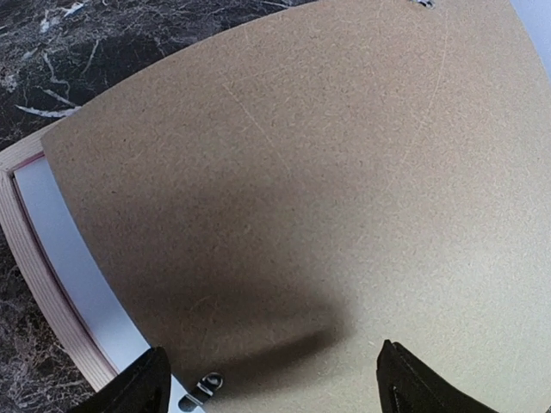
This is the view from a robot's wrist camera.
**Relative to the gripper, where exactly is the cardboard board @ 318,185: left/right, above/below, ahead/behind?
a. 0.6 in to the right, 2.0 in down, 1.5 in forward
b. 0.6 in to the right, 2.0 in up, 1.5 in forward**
b

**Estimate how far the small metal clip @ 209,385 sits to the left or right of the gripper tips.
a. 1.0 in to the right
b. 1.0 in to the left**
b

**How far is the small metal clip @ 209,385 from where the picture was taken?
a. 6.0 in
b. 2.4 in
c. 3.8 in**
c

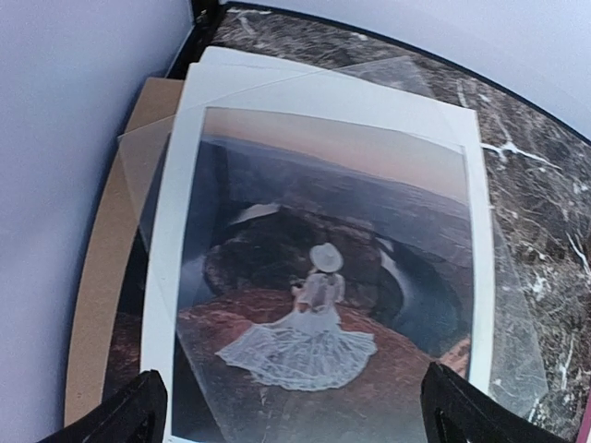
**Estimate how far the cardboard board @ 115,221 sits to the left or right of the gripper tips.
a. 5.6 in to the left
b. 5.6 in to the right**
a

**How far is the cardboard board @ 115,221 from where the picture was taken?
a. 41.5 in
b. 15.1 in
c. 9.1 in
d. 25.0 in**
c

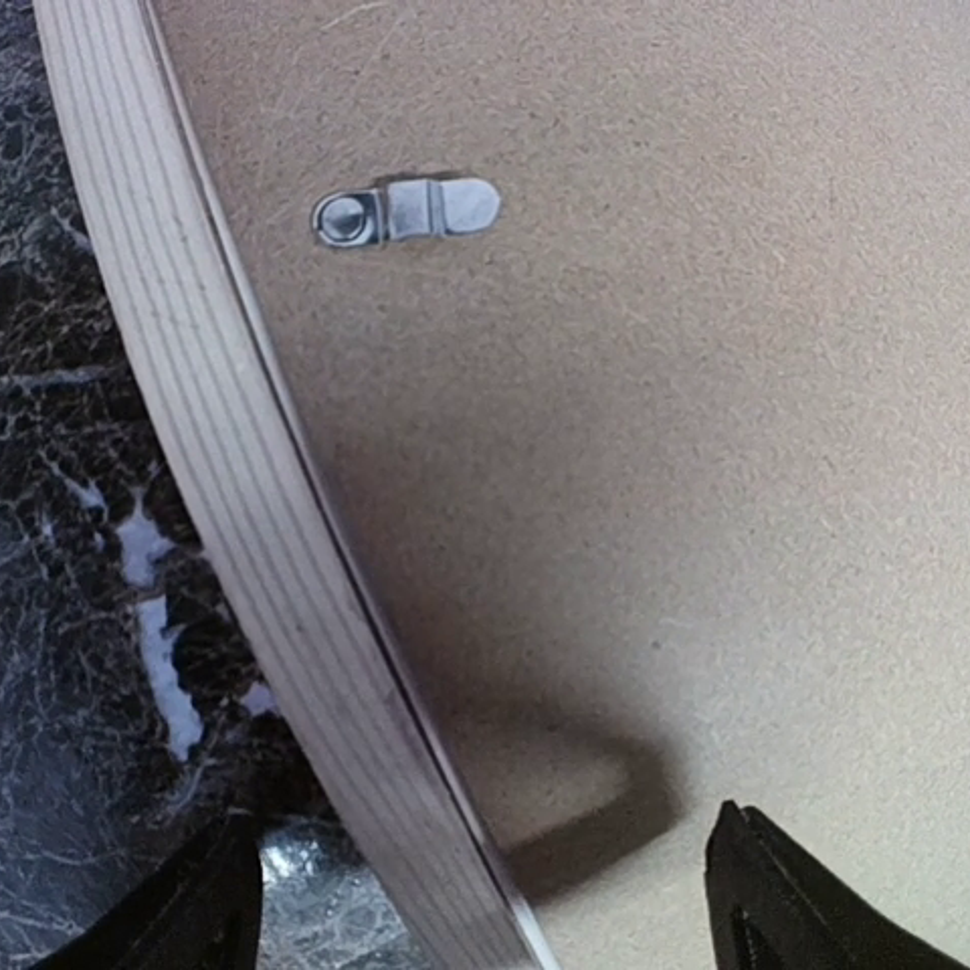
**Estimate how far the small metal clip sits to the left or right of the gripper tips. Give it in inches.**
0.5 in to the left

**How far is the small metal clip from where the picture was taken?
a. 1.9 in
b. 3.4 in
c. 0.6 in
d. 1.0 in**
b

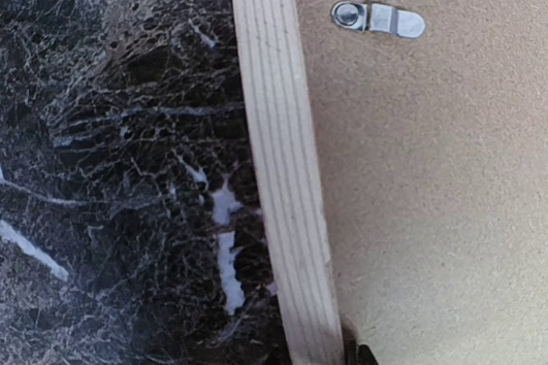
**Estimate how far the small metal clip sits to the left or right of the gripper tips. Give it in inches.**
0.4 in to the right

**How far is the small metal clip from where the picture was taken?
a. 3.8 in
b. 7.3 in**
a

